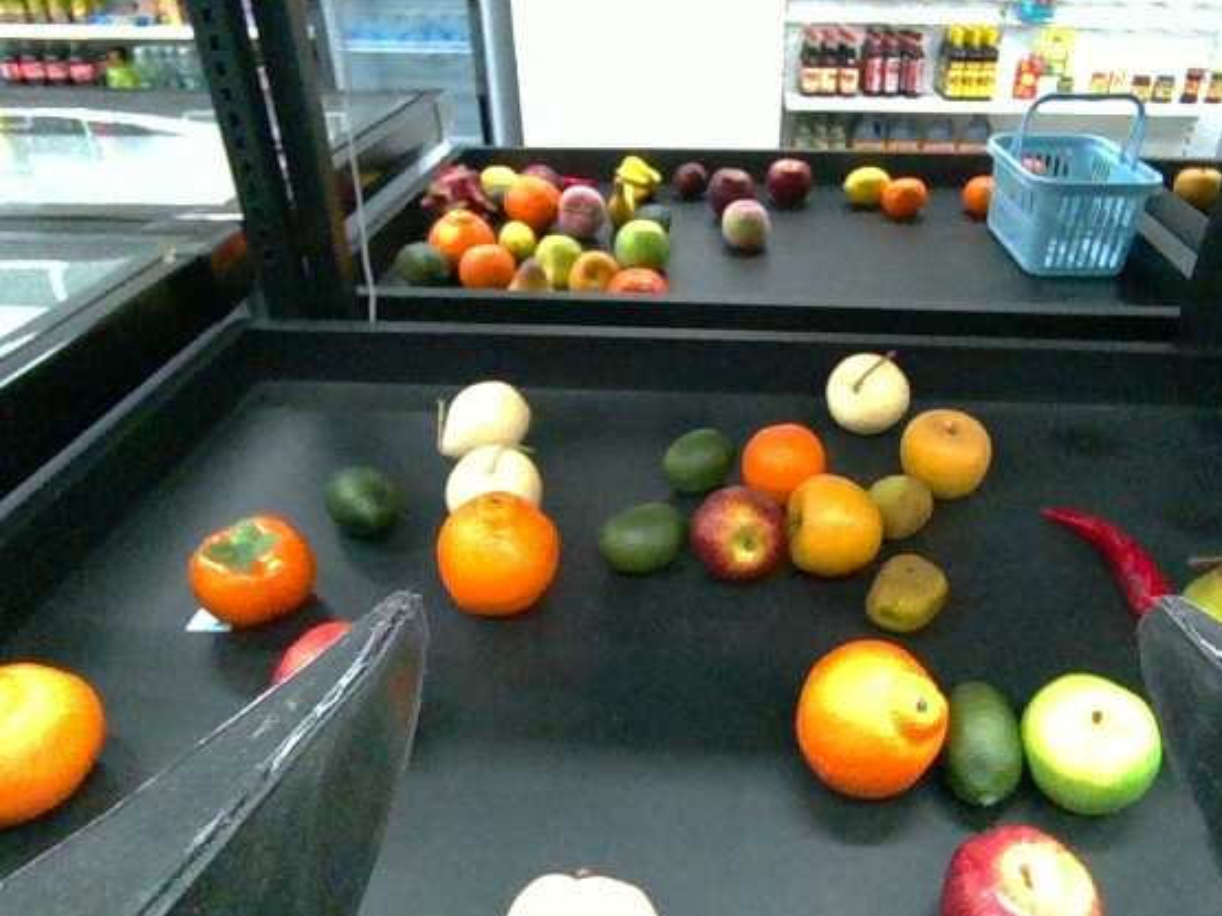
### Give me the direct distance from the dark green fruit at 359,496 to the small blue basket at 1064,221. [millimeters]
1098 mm

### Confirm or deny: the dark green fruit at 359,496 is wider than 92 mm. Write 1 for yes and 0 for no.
0

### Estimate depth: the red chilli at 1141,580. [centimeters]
70.8 cm

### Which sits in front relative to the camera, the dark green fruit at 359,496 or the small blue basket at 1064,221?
The dark green fruit

